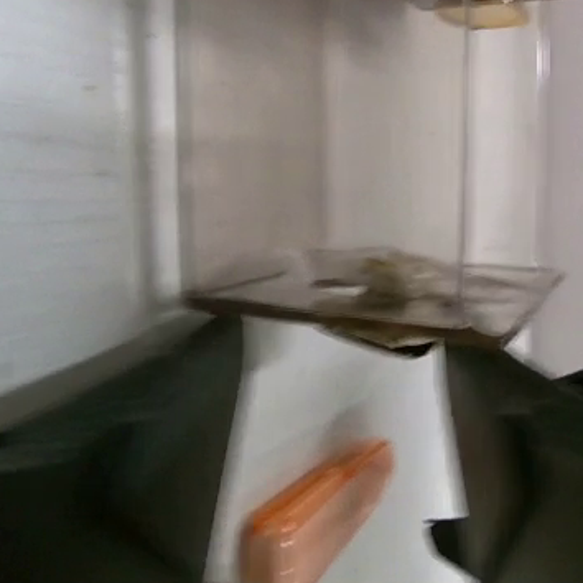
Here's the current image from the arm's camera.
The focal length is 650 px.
How far do the fingertips need to slide left or right to match up with the orange highlighter at x=302, y=527?
I need to move sideways to line up with the orange highlighter at x=302, y=527, and the move is 1.1 centimetres to the left.
